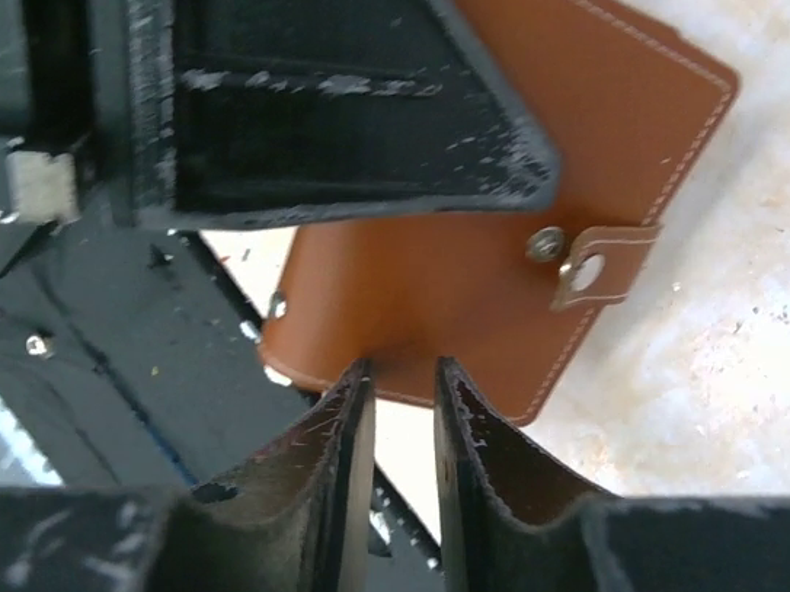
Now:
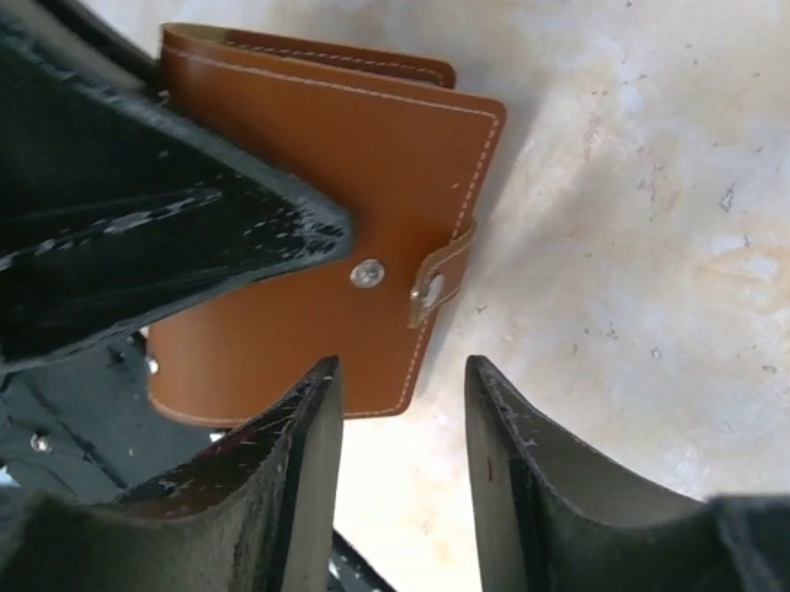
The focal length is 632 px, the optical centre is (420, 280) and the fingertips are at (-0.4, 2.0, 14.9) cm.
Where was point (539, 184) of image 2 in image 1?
[745, 145]
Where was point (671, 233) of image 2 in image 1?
out of view
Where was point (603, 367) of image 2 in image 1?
[763, 351]
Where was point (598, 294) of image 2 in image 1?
[780, 272]
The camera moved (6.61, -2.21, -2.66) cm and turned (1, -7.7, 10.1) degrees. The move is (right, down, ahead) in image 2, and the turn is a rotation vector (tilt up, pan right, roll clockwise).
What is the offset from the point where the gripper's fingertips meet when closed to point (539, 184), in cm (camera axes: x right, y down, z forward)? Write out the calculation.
Same point in image 1: (745, 145)
Lens distortion: small
Without the rotation = (745, 145) rotated by (-1, 7.7, -10.1) degrees = (828, 79)
Disparity in x = 828 - 539 = 289 px
Pixels from centre = 828 - 420 = 408 px
Depth = (focal length · move right - pixels from centre · move ahead) / disparity = (632 · 6.61 - 408 · (-2.66)) / 289 = (4177.52 - (-1085.28)) / 289 = 5262.8 / 289 = 18.2 cm
Right of the camera = (x - centre x) · depth / focal length = (539 - 420) · 18.2 / 632 = 3.4 cm
Down from the camera = (y - centre y) · depth / focal length = (184 - 280) · 18.2 / 632 = -2.8 cm
From the fingertips = (right, down, depth) - fingertips = (3.4, -2.8, 18.2) - (-0.4, 2.0, 14.9) = (3.8, -4.8, 3.3) cm
Between the fingers? no
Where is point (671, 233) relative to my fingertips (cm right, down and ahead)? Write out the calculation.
Same point in image 1: out of view, so can't triangulate
Estimated depth ≈ 17.0 cm
Right of the camera = (x - centre x) · depth / focal length = (671 - 420) · 17.0 / 632 = 6.8 cm
Down from the camera = (y - centre y) · depth / focal length = (233 - 280) · 17.0 / 632 = -1.3 cm
From the fingertips = (right, down, depth) - fingertips = (6.8, -1.3, 17.0) - (-0.4, 2.0, 14.9) = (7.2, -3.3, 2.1) cm
Between the fingers? no
